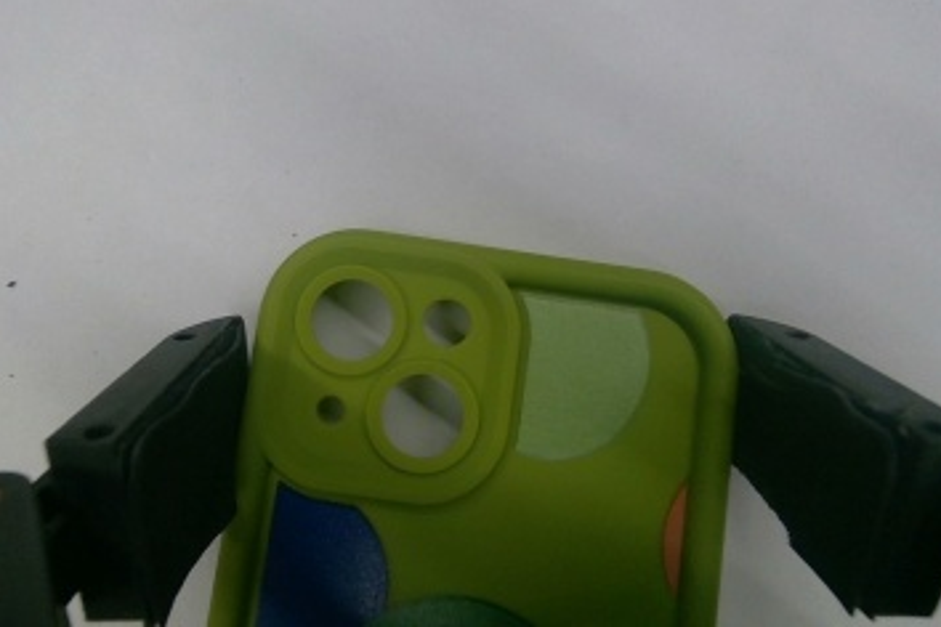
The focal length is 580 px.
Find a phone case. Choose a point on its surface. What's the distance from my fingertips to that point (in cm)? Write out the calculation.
Where the fingertips would meet: pixel (477, 341), depth ≈ 11.2 cm
Phone case: pixel (485, 458), depth ≈ 8.9 cm
Ahead = object depth - fingertip depth = 8.9 - 11.2 = -2.3 cm
Right of the fingertips ≈ -0.1 cm
Down from the fingertips ≈ 1.7 cm
Straight-line distance = √(ahead² + right² + down²) = √((-2.3)² + (-0.1)² + 1.7²) = 2.9 cm
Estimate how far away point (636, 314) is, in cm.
9.3
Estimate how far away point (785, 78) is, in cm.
10.9
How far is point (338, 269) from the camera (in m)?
0.081
